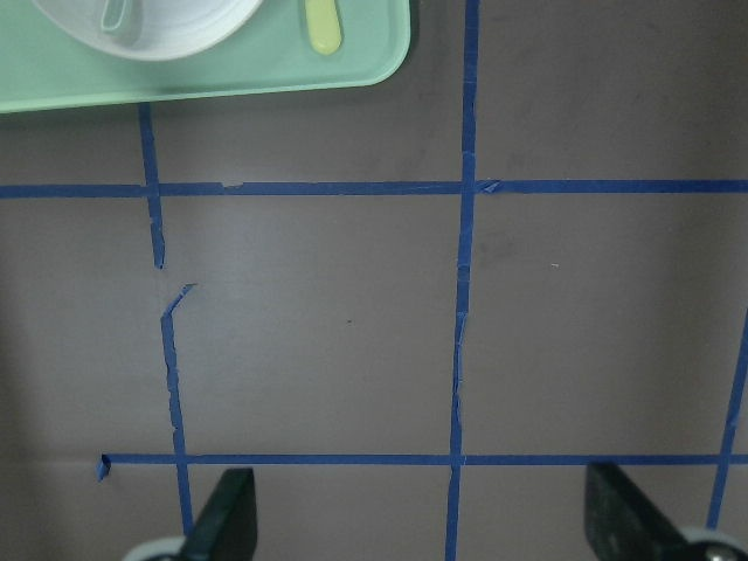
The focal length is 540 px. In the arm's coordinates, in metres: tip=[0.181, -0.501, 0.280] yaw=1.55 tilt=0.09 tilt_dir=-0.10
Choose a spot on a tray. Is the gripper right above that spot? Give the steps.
Tray: at (50, 70)
Going straight down, the gripper lands at: (396, 285)
Offset right in the image ≈ -0.251 m
Offset up in the image ≈ 0.169 m
Image right, in the arm's axes = (cos(yaw), sin(yaw)) = (cos(1.55), sin(1.55)) = (0.021, 1.000)
Image up, in the arm's axes = (-sin(yaw), cos(yaw)) = (-1.000, 0.021)
Move = offset right × image right + offset up × image up = -0.251 × (0.021, 1.000) + 0.169 × (-1.000, 0.021) = (-0.174, -0.247) m
New position = tip + move = (0.181, -0.501) + (-0.174, -0.247) = (0.007, -0.748) m
Length of the move = √((-0.174)² + (-0.247)²) = 0.302 m
Lined up (within 0.02 m)? 0.302 ≥ 0.02, so no
